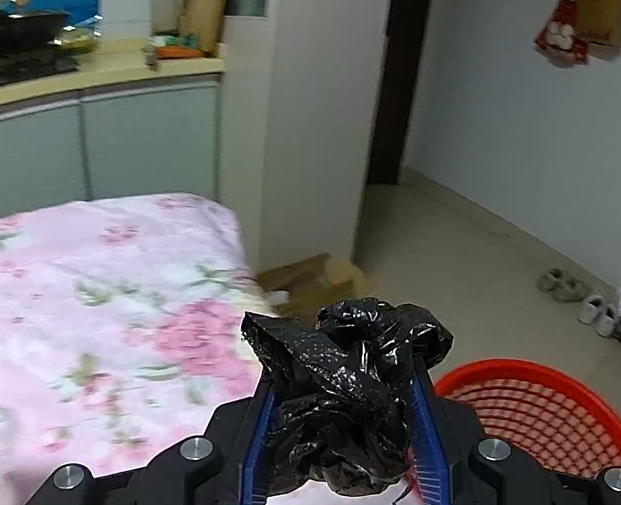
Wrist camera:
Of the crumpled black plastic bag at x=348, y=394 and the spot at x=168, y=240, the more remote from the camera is the spot at x=168, y=240.
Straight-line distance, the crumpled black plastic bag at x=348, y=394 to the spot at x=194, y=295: 0.281 meters.
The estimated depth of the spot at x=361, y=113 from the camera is 1.054 meters.
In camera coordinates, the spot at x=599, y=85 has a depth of 1.395 meters.
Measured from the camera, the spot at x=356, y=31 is 0.917 meters away.
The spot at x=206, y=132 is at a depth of 1.137 meters.
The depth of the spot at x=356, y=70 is 0.975 meters.
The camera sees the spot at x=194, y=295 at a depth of 0.353 meters.
